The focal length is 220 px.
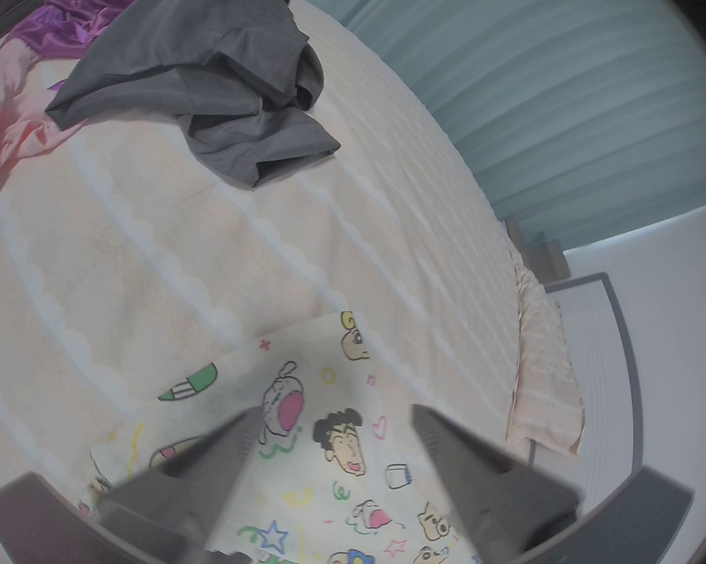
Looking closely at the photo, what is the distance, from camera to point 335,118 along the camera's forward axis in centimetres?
28.6

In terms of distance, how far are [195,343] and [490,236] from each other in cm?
82.0

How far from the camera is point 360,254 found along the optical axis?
0.231 metres

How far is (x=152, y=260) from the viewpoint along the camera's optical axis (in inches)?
4.31

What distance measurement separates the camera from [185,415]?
0.310 feet

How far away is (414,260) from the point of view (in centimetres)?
29.4

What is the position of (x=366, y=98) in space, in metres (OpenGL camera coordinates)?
(0.033, 0.387, -0.393)

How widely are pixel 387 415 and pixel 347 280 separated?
140 millimetres

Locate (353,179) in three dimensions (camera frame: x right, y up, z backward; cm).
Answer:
(0.1, 12.6, -26.2)

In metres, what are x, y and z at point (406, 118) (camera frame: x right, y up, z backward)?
(0.146, 0.437, -0.512)

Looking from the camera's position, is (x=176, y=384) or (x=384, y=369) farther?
(x=384, y=369)

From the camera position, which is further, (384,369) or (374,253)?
(374,253)

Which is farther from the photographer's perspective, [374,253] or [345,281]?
[374,253]

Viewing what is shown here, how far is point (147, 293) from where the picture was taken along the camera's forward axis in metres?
0.103

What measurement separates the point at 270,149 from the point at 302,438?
22.4 centimetres

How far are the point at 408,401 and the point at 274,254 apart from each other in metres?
0.203

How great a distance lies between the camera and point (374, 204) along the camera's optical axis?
0.273 m

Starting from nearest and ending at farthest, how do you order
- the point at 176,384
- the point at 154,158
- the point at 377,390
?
the point at 176,384, the point at 154,158, the point at 377,390

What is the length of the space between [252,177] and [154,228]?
0.271 ft

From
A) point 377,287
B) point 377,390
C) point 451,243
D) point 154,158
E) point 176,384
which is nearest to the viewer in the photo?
point 176,384

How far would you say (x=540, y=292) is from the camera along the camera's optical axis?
727 millimetres

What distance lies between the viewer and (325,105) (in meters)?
0.283

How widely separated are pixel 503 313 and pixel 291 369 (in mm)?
614
